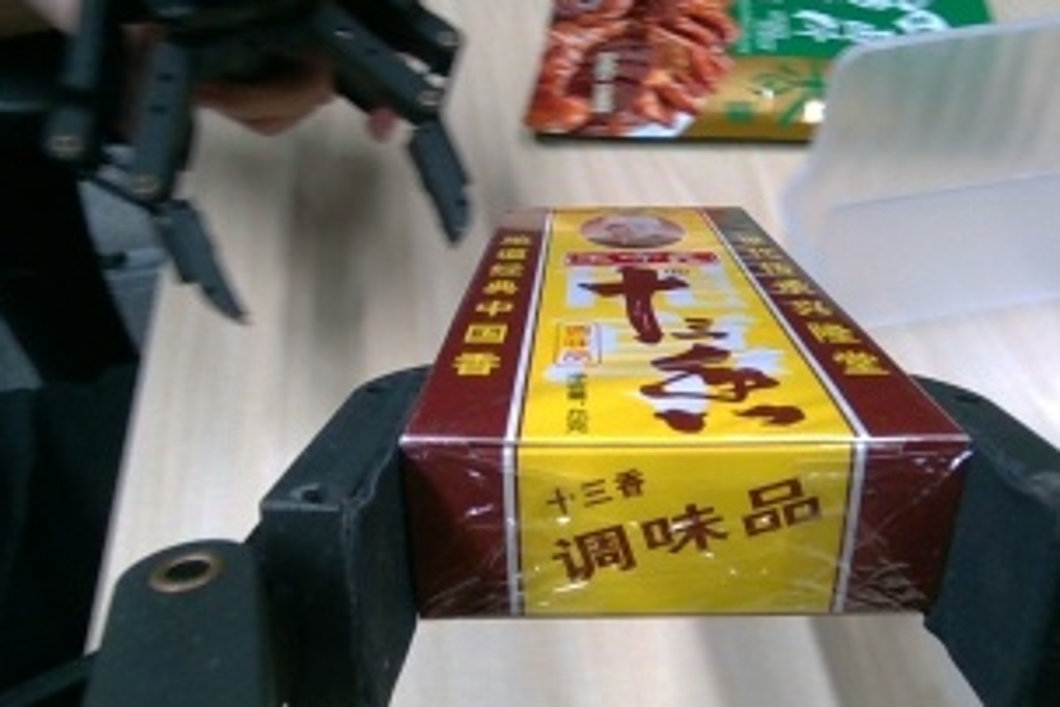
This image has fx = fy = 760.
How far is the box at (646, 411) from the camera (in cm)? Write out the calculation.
Real size ≈ 5.7 cm
Opposite edges: (417, 415), (935, 406)
Size in pixels = √((935 − 417)² + (415 − 406)²) = 518 px
Distance from the camera = focal length × real size ÷ size in pixels = 760 × 5.7 ÷ 518 = 8.4 cm
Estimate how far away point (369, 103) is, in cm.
27.2
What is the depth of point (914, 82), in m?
0.24
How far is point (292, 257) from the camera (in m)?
0.32
